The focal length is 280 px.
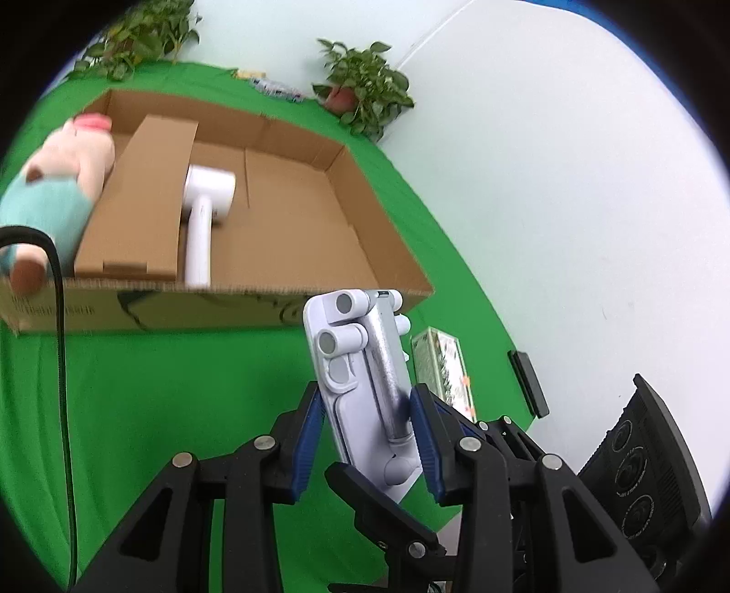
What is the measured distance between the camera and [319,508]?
0.569ft

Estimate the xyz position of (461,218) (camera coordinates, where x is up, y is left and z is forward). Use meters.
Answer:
(0.264, -0.269, 0.723)

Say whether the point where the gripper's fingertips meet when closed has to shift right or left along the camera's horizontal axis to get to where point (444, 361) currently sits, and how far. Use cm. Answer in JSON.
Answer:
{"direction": "right", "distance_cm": 9.3}

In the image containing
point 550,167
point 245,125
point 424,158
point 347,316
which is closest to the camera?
point 347,316

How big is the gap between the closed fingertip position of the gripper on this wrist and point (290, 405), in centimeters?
10.9

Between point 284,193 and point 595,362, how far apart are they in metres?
0.71

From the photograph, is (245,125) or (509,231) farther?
(509,231)

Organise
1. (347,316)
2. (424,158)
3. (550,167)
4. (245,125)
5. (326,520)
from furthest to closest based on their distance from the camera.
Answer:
(424,158) > (550,167) > (245,125) > (326,520) > (347,316)

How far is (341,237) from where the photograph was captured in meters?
0.39

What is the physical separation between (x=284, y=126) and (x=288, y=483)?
1.557 feet

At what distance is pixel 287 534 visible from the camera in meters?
0.15

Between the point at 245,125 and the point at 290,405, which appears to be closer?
the point at 290,405

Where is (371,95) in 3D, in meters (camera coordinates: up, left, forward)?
(0.752, -0.022, 0.760)

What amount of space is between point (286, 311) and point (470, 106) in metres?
0.87

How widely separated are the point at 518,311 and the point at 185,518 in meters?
0.72

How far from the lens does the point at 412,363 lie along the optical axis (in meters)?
0.34

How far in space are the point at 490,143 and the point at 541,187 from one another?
0.677 feet

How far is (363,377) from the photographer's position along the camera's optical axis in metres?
0.11

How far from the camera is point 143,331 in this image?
162 mm

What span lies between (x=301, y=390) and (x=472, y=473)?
0.18 meters

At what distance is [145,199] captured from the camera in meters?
0.15

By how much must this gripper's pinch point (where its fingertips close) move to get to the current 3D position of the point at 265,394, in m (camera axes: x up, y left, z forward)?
(-0.030, 0.078, 0.074)

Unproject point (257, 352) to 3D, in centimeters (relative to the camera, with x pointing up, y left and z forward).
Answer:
(-3.4, 9.0, 22.1)

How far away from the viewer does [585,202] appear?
468mm

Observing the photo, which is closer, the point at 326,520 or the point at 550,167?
the point at 326,520

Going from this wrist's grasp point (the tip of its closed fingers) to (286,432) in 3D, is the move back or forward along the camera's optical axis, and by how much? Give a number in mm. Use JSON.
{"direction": "back", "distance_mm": 48}

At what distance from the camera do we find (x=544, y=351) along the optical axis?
569 millimetres
